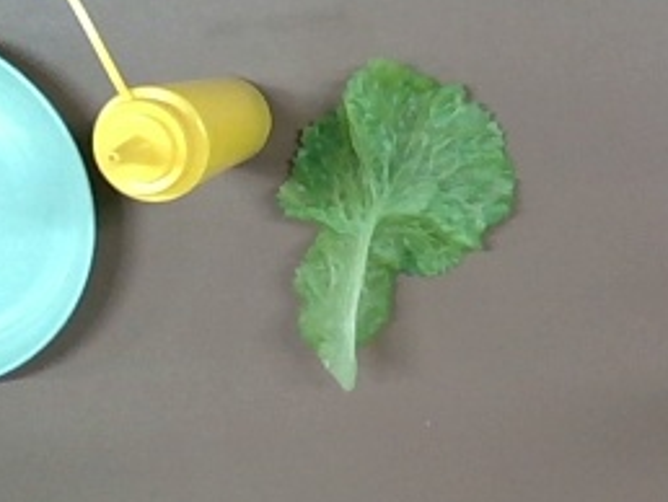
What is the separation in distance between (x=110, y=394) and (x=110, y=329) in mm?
39

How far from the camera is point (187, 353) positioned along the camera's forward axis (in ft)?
1.941

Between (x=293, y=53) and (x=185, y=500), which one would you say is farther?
(x=185, y=500)

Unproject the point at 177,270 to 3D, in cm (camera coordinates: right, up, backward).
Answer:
(-8.6, -1.1, -58.3)

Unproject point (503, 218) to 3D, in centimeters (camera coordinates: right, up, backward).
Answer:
(9.4, 1.8, -54.4)

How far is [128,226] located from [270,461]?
158 mm

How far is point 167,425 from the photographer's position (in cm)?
60.2

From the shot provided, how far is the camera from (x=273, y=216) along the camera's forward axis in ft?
1.869

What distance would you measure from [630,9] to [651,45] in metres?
0.022

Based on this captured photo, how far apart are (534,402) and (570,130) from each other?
157 mm

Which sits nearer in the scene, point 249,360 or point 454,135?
point 454,135

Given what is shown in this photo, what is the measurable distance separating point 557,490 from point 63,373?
29.4cm

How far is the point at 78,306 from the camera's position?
0.595m

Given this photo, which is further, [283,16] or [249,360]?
[249,360]

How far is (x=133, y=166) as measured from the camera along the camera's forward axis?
1.369 ft

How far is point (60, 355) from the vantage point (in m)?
0.602

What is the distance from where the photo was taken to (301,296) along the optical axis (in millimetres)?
576

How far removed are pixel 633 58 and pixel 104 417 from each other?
0.363 m

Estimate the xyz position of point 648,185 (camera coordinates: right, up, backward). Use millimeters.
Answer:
(173, 37, -536)

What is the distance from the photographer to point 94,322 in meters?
0.596

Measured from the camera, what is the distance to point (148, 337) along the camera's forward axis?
593mm
